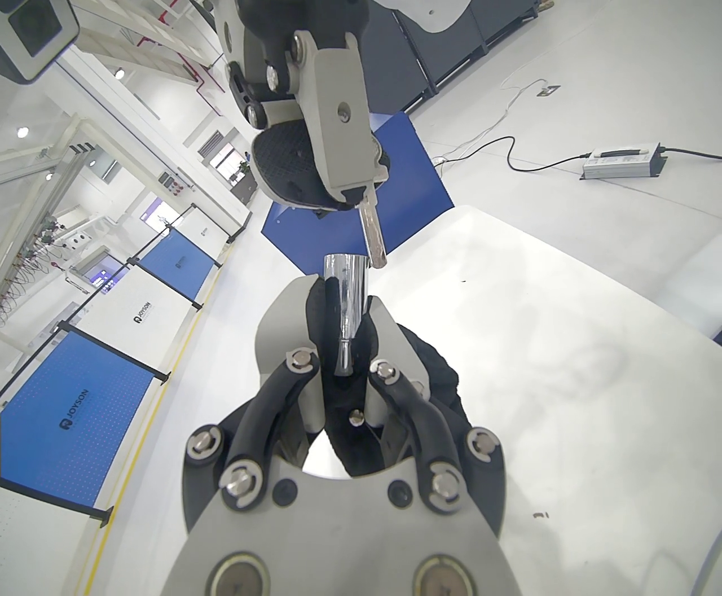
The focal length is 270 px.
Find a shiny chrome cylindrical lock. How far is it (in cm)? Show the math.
Location: (350, 270)
Endpoints: (346, 254), (346, 376)
Span in pixels = 376 - 254 = 122 px
Real span ≈ 5.3 cm
Depth = focal length · real span / span in pixels = 270 · 5.3 / 122 = 11.7 cm
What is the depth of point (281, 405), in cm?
7.9
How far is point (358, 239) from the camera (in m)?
0.67
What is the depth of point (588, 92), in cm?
151.6
